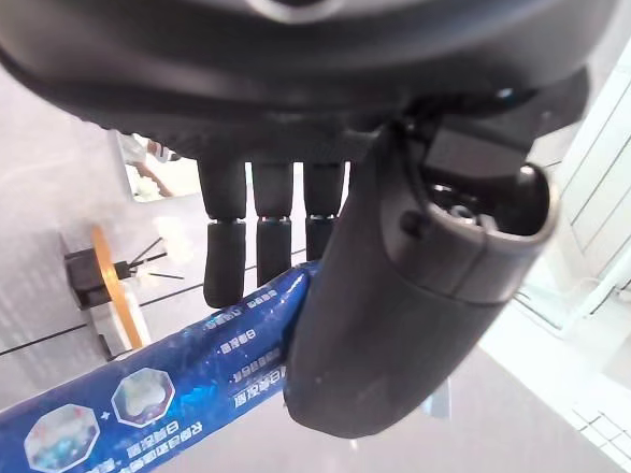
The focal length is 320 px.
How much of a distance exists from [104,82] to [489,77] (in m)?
0.055

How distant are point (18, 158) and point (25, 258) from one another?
0.433ft

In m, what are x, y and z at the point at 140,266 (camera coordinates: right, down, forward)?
(-0.251, 0.042, 0.465)

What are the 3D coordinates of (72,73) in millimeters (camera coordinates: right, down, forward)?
(-36, -24, 48)

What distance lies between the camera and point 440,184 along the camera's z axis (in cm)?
5.8

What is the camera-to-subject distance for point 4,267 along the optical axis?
15.74 inches

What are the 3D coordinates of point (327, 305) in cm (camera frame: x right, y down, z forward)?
(0.3, 1.5, 7.2)

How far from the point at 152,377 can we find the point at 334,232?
0.061m

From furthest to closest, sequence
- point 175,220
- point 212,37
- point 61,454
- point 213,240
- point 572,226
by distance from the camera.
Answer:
1. point 572,226
2. point 175,220
3. point 213,240
4. point 61,454
5. point 212,37

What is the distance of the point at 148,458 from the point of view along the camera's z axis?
0.081 meters

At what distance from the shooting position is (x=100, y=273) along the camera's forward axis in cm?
39.0

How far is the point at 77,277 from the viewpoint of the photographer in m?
0.377

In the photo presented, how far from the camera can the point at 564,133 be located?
1087 mm

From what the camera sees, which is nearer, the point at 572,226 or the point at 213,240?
the point at 213,240

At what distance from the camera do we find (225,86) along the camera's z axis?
0.047m

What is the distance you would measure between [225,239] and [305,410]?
0.238ft

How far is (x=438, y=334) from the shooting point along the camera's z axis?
65 mm

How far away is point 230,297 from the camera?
131 millimetres

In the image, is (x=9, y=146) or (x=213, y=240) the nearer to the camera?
(x=213, y=240)

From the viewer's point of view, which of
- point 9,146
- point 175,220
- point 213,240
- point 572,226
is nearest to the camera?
point 213,240

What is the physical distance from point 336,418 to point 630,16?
1438 millimetres

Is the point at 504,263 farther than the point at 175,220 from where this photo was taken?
No

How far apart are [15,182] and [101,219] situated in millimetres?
98
